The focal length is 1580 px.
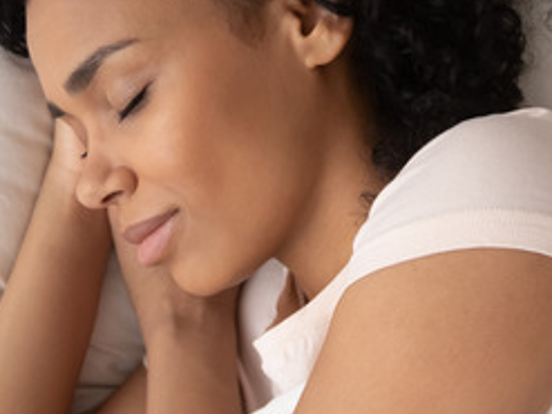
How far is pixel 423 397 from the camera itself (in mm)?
1000

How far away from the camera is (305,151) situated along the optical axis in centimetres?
118

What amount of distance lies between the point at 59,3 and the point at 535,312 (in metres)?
0.43

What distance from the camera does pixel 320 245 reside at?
1227mm

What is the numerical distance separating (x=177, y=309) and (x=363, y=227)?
0.89ft

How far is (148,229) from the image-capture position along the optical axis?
1201 mm

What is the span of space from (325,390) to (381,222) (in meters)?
0.12

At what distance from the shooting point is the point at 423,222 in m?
1.03

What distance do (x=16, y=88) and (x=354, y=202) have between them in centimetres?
33

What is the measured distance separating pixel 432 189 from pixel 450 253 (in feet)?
0.19

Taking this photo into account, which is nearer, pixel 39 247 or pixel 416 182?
pixel 416 182

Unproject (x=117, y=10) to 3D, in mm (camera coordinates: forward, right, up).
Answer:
(1152, -113, 141)

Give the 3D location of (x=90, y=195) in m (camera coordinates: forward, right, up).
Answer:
(1.19, -0.14, 0.01)

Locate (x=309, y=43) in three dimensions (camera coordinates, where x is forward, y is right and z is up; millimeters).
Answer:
(1186, 25, 122)

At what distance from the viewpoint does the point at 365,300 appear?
40.7 inches

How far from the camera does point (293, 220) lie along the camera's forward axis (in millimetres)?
1205

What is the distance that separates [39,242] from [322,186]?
27cm

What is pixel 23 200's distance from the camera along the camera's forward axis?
1.38m

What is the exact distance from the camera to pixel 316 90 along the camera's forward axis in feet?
3.91
